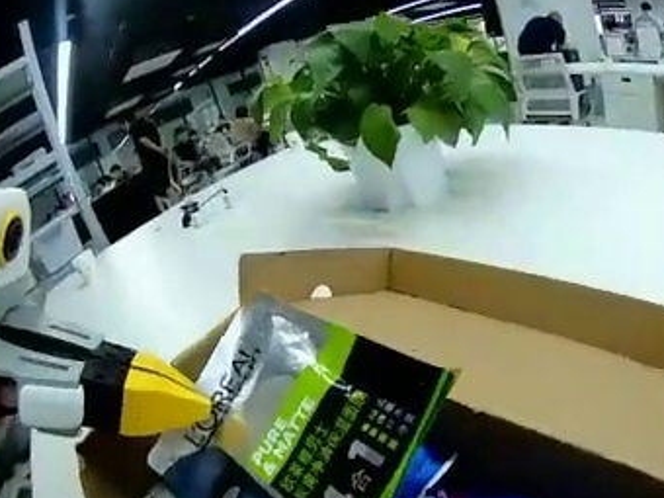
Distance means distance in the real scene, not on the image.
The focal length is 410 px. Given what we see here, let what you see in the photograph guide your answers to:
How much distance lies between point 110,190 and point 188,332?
2.614 m

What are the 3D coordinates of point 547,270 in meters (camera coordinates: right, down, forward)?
(0.204, 0.014, 0.354)

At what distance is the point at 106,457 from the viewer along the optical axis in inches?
8.31

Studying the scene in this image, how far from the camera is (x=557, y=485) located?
0.372ft

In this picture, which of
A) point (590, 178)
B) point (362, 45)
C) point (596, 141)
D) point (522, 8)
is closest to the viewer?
point (362, 45)

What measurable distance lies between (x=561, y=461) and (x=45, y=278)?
2.394 meters

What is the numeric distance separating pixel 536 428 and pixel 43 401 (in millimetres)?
196

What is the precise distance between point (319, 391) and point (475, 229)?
1.220ft

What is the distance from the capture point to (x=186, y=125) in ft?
20.216

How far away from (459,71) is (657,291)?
34.7cm

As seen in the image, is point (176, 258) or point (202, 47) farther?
point (202, 47)

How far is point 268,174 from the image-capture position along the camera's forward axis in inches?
52.88

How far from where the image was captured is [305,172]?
1142mm

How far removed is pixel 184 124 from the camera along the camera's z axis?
20.185ft

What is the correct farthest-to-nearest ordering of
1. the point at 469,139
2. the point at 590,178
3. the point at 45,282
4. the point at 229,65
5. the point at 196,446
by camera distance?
1. the point at 229,65
2. the point at 45,282
3. the point at 469,139
4. the point at 590,178
5. the point at 196,446

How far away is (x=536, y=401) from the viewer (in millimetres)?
146

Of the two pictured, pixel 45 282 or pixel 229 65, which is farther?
pixel 229 65

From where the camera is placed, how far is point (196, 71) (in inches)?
237.60

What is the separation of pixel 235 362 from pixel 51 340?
0.103 m

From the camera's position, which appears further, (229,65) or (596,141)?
(229,65)

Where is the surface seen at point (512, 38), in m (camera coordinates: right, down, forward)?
(2.231, -2.933, 4.594)

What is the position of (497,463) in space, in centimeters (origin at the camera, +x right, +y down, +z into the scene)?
(6.4, 8.3, 13.6)

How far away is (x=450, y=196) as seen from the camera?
0.607 m
